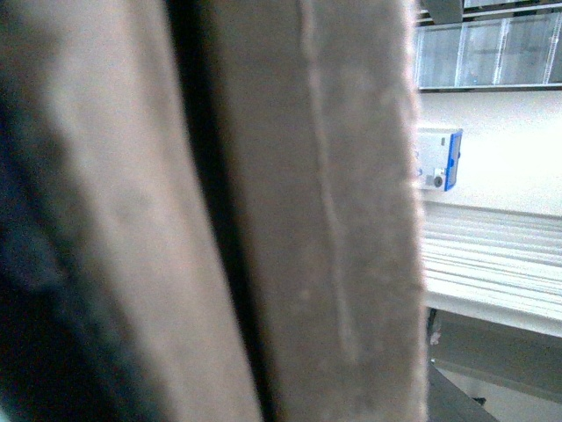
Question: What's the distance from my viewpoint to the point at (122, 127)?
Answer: Roughly 60 mm from the viewpoint.

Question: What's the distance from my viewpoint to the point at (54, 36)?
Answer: Roughly 55 mm from the viewpoint.

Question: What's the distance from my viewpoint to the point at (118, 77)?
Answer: Roughly 59 mm from the viewpoint.

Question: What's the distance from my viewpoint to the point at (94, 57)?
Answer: Roughly 57 mm from the viewpoint.

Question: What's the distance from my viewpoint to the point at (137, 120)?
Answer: Roughly 61 mm from the viewpoint.

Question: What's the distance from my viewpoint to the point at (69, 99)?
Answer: Roughly 57 mm from the viewpoint.

